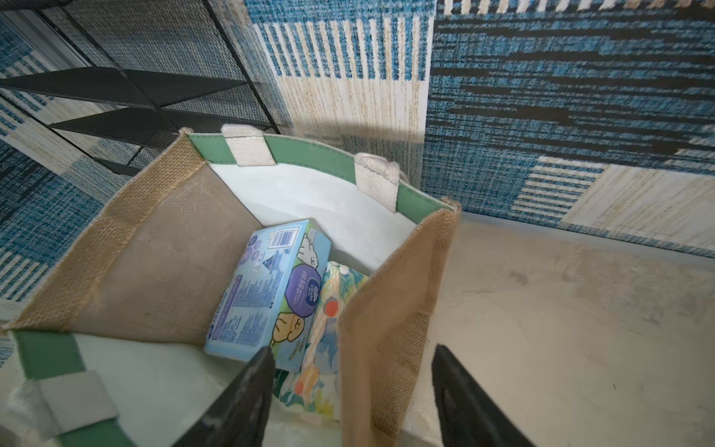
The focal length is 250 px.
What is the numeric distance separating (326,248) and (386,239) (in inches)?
3.65

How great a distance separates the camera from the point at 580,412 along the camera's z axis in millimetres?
266

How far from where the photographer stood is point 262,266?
0.919 ft

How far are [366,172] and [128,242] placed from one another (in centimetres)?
20.6

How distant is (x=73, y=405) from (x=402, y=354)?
26.1 centimetres

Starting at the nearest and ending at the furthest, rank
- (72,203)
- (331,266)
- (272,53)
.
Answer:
(331,266) → (272,53) → (72,203)

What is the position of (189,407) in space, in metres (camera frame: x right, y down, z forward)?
(-0.125, 0.132, 0.191)

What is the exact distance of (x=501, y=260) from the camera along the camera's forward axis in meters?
0.358

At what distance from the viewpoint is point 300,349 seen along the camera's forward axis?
25.6 cm

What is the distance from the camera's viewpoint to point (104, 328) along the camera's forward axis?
0.193 meters

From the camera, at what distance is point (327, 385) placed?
26.1cm

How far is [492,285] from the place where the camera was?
0.344m

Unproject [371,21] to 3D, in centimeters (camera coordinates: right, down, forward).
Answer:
(1.9, -19.2, 25.9)

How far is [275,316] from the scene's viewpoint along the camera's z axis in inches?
9.56

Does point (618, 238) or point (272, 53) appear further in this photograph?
point (618, 238)

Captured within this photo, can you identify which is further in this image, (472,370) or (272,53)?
(272,53)

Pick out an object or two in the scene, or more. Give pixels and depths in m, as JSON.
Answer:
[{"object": "bag", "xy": [155, 252], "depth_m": 0.227}]

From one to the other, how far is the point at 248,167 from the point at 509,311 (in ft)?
1.145
